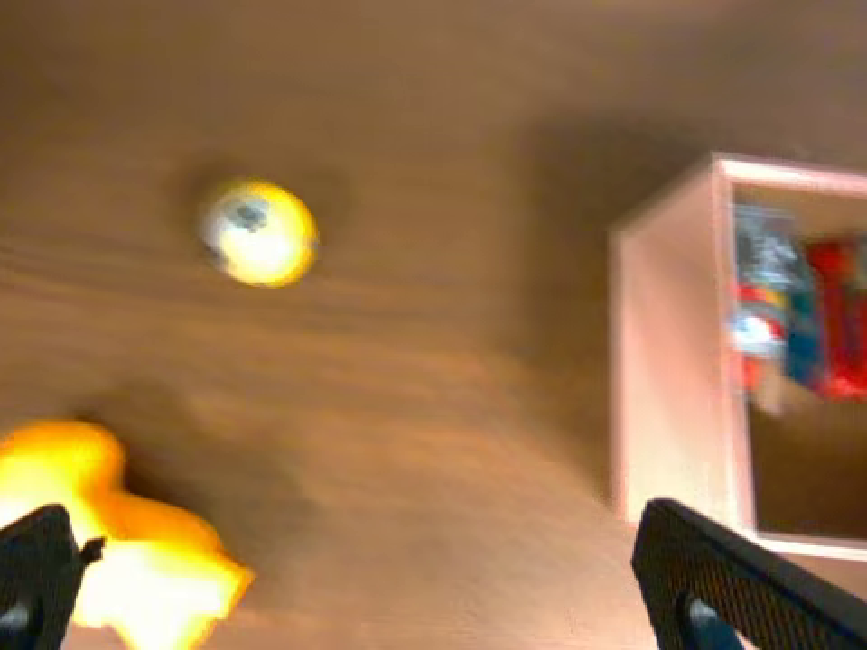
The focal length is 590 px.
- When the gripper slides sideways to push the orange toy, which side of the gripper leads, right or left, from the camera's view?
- Left.
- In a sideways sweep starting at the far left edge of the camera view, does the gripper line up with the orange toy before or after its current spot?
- Before.
